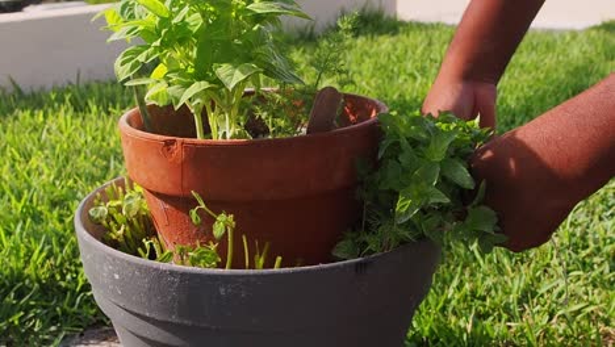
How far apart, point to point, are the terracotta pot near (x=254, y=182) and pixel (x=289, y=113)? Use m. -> Close to 0.14 metres.
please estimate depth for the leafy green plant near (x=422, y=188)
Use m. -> About 1.34 metres from the camera.
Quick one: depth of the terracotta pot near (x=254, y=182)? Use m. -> The depth is 1.33 metres.
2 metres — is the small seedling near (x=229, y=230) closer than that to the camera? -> Yes.
